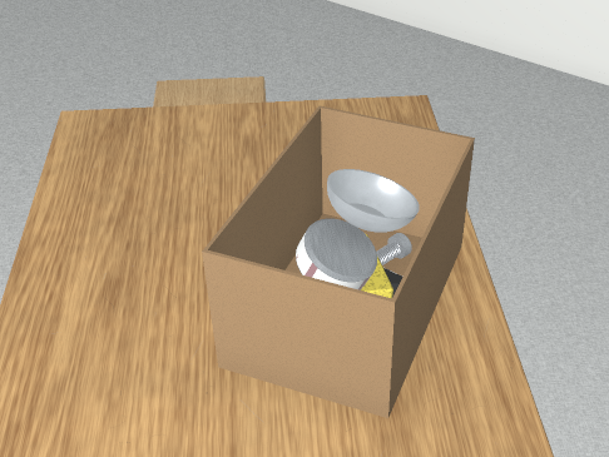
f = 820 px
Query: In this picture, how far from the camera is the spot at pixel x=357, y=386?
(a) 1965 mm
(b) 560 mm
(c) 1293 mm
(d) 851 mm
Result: (d)
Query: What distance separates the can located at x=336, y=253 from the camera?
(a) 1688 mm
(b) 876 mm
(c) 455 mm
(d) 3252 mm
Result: (b)
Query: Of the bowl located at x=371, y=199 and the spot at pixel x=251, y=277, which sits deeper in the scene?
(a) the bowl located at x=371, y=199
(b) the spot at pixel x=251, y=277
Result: (a)
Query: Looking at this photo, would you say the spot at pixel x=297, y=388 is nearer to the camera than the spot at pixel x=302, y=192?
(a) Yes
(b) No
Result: (a)
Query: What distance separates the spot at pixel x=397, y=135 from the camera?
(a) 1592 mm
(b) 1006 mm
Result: (b)
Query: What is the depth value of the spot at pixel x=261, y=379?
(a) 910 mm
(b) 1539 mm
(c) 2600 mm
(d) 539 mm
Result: (a)
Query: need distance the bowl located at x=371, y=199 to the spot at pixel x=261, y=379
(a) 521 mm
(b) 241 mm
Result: (b)
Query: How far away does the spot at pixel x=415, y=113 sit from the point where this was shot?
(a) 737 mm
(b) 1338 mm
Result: (b)
